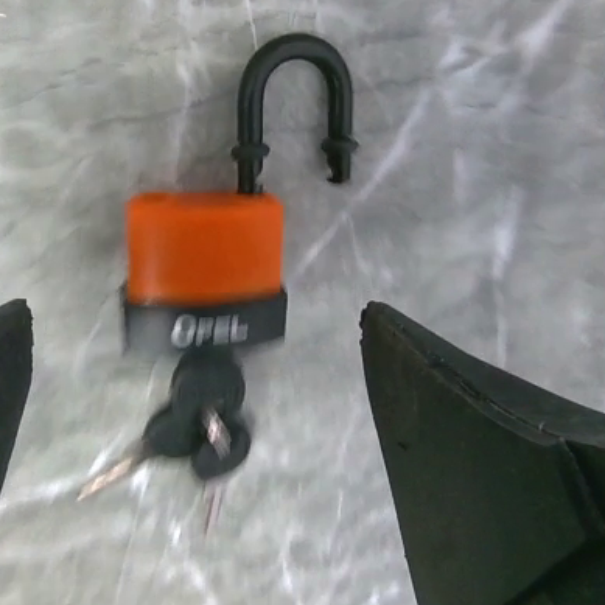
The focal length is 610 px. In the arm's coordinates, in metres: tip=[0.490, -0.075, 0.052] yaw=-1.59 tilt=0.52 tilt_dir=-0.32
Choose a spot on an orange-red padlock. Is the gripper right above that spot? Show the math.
Orange-red padlock: at (202, 285)
Where the gripper would land: (188, 290)
Error right in the image ≈ 0.004 m
Error up in the image ≈ 0.001 m
Image right, in the arm's axes = (cos(yaw), sin(yaw)) = (cos(-1.59), sin(-1.59)) = (-0.019, -1.000)
Image up, in the arm's axes = (-sin(yaw), cos(yaw)) = (1.000, -0.019)
Move = error right × image right + error up × image up = 0.004 × (-0.019, -1.000) + 0.001 × (1.000, -0.019) = (0.001, -0.004) m
Target = tip + move = (0.490, -0.075) + (0.001, -0.004) = (0.491, -0.079) m
Distance to move = √(0.001² + (-0.004)²) = 0.004 m
Lined up (within 0.02 m)? 0.004 < 0.02, so yes
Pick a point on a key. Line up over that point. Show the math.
Key: at (168, 436)
Where the gripper would land: (188, 290)
Error right in the image ≈ -0.005 m
Error up in the image ≈ -0.064 m
Image right, in the arm's axes = (cos(yaw), sin(yaw)) = (cos(-1.59), sin(-1.59)) = (-0.019, -1.000)
Image up, in the arm's axes = (-sin(yaw), cos(yaw)) = (1.000, -0.019)
Move = error right × image right + error up × image up = -0.005 × (-0.019, -1.000) + (-0.064) × (1.000, -0.019) = (-0.064, 0.006) m
Target = tip + move = (0.490, -0.075) + (-0.064, 0.006) = (0.426, -0.069) m
Distance to move = √((-0.064)² + 0.006²) = 0.064 m
Already lined up (within 0.02 m)? 0.064 ≥ 0.02, so no
